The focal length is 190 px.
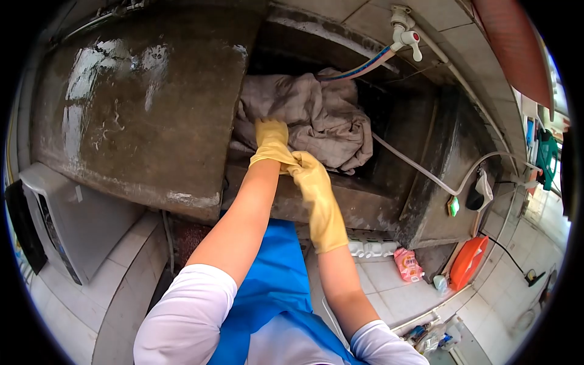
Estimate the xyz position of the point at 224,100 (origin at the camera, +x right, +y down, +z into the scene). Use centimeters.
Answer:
(-14.8, -16.6, 37.8)

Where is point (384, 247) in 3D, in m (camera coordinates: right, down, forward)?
(0.744, 0.569, 1.269)

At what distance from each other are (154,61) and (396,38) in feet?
1.757

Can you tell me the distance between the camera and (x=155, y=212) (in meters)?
1.018

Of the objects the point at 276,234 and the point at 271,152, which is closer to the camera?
the point at 271,152

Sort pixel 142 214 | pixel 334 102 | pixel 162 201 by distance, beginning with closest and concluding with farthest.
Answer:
pixel 162 201 → pixel 334 102 → pixel 142 214

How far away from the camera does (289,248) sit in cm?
65.3

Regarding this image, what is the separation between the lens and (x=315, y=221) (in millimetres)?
377

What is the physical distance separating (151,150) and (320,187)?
16.27 inches

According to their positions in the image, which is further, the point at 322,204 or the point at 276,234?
the point at 276,234

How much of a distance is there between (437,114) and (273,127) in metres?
0.586

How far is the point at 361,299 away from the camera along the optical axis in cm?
27.6

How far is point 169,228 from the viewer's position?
113.8cm

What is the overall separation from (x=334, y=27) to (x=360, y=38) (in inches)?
3.31

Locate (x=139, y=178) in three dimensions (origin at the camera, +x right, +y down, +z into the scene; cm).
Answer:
(-38.8, 1.0, 36.8)

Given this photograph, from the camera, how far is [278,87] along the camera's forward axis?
0.607 m

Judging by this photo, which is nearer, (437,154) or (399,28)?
(399,28)

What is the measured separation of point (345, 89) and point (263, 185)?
546 millimetres

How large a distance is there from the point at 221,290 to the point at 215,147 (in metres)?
0.314

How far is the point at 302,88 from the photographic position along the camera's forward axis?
1.912 ft

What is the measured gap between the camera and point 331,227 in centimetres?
35.5

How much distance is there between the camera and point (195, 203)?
413mm

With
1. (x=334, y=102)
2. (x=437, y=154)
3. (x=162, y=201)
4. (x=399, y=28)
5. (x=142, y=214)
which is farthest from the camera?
(x=142, y=214)
